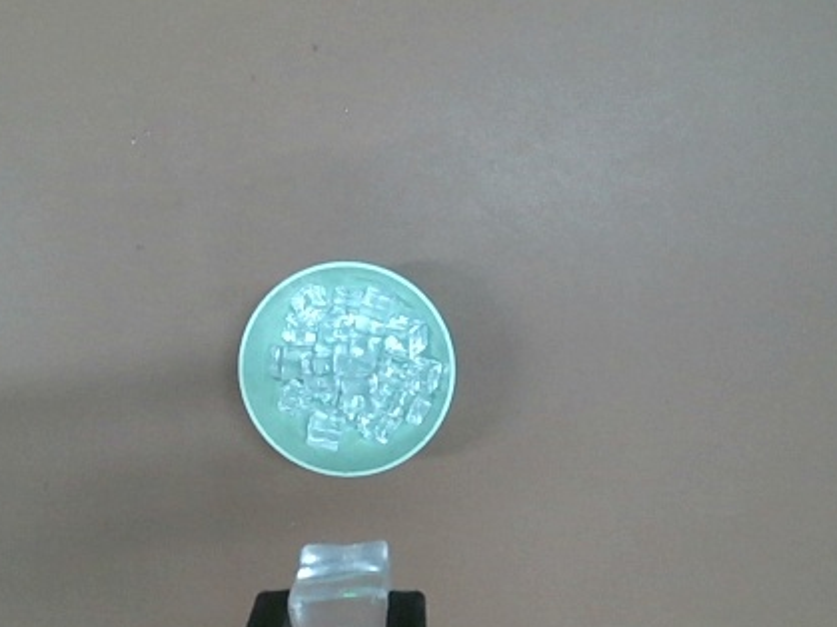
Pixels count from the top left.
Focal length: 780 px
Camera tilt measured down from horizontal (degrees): 85°
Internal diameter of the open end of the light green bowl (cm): 12.8 centimetres
